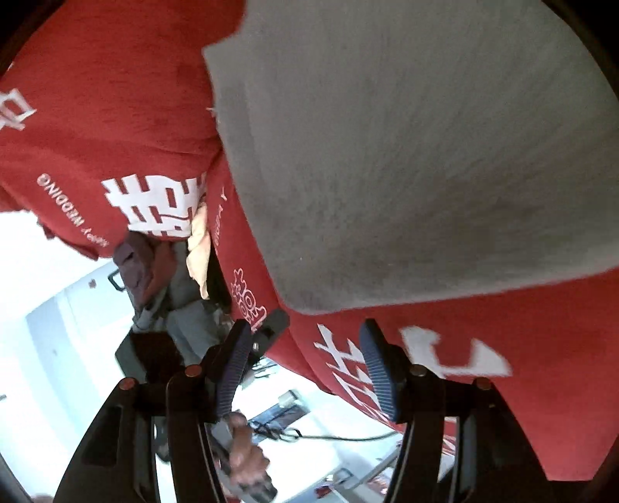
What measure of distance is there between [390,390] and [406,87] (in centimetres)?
10.6

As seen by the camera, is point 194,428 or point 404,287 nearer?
point 194,428

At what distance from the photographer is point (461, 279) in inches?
2.66

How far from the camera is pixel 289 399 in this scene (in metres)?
2.87

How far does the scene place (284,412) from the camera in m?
2.79

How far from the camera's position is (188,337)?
702mm

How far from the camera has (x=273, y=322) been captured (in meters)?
0.23

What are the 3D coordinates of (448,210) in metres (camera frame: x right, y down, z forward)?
(0.047, -0.017, 0.066)

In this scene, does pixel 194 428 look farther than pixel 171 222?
No

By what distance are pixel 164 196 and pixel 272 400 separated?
10.203ft

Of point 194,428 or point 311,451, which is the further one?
point 311,451

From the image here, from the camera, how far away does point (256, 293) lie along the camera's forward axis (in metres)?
0.44

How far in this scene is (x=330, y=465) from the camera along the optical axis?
7.617 feet

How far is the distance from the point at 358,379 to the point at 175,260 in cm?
70.2

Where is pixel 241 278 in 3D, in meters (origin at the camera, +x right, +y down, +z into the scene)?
(-0.128, 0.030, 0.481)

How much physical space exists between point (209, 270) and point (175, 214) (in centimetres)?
19.8

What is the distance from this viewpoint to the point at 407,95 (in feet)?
0.20
